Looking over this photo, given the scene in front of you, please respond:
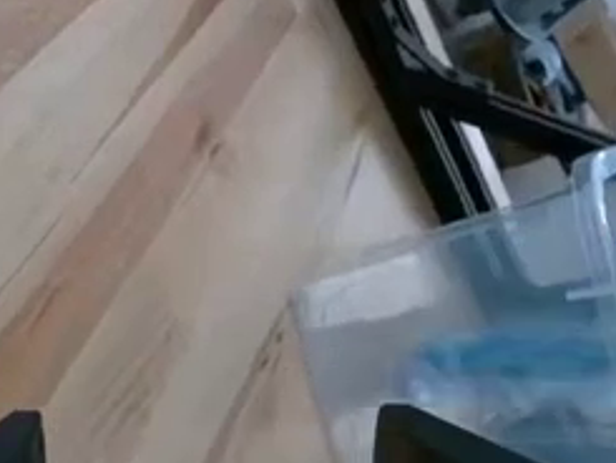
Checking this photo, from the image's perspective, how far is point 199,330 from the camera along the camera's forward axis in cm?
34.9

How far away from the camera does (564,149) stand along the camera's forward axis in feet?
1.948

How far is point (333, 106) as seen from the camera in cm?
53.0

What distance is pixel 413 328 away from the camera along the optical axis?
398 mm

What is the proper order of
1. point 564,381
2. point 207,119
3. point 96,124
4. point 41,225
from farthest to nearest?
point 207,119 > point 564,381 > point 96,124 > point 41,225

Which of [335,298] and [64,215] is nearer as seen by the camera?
[64,215]

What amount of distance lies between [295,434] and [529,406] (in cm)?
10.7

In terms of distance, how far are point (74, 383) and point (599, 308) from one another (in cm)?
20.9

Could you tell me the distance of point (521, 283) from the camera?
36.8cm

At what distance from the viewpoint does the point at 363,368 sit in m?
0.415

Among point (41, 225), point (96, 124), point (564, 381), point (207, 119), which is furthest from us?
point (207, 119)

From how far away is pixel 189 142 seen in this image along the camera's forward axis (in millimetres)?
378

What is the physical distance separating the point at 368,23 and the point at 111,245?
1.089 ft

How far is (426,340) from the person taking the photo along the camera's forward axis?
39.4 cm

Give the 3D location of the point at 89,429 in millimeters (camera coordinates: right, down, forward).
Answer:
(-78, 70, 278)

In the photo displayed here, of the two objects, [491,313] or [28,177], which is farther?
[491,313]

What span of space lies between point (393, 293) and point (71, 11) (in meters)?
0.196

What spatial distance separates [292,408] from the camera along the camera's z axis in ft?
1.322

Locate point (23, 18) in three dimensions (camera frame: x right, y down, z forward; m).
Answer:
(-0.107, -0.081, 0.300)

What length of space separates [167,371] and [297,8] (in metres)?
0.278

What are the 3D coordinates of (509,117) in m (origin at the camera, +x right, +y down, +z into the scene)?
(0.131, -0.075, 0.593)

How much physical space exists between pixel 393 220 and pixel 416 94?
3.67 inches

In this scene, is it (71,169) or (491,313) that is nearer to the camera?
(71,169)
